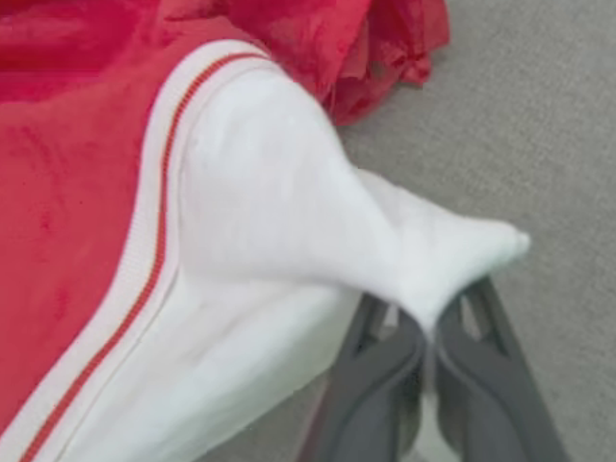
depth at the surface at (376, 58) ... 27.6 cm.
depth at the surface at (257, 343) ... 12.7 cm.
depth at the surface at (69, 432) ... 14.5 cm.
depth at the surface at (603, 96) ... 28.1 cm.
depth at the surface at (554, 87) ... 28.3 cm.
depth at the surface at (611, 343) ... 24.1 cm.
